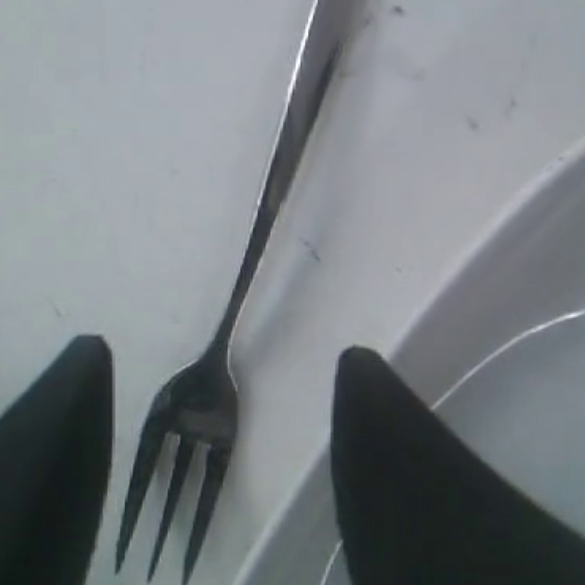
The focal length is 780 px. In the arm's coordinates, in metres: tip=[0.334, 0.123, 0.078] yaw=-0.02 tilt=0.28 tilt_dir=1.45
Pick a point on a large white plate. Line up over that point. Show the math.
Large white plate: pixel (581, 405)
Going straight down, the gripper lands at: (215, 341)
Offset right in the image ≈ 0.093 m
Offset up in the image ≈ -0.016 m
Image right, in the arm's axes = (cos(yaw), sin(yaw)) = (cos(-0.02), sin(-0.02)) = (1.000, -0.020)
Image up, in the arm's axes = (-sin(yaw), cos(yaw)) = (0.020, 1.000)
Move = offset right * image right + offset up * image up = 0.093 * (1.000, -0.020) + (-0.016) * (0.020, 1.000) = (0.093, -0.018) m
Goal = tip + move = (0.334, 0.123) + (0.093, -0.018) = (0.427, 0.105) m
Length of the move = sqrt(0.093^2 + (-0.018)^2) = 0.095 m
Lined up before moving (within 0.02 m)? 0.095 >= 0.02, so no
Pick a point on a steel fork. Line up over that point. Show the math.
Steel fork: pixel (256, 263)
Going straight down, the gripper lands at: (215, 341)
Offset right in the image ≈ 0.010 m
Offset up in the image ≈ 0.019 m
Image right, in the arm's axes = (cos(yaw), sin(yaw)) = (cos(-0.02), sin(-0.02)) = (1.000, -0.020)
Image up, in the arm's axes = (-sin(yaw), cos(yaw)) = (0.020, 1.000)
Move = offset right * image right + offset up * image up = 0.010 * (1.000, -0.020) + 0.019 * (0.020, 1.000) = (0.010, 0.019) m
Goal = tip + move = (0.334, 0.123) + (0.010, 0.019) = (0.344, 0.142) m
Length of the move = sqrt(0.010^2 + 0.019^2) = 0.021 m
Lined up before moving (within 0.02 m)? 0.021 >= 0.02, so no
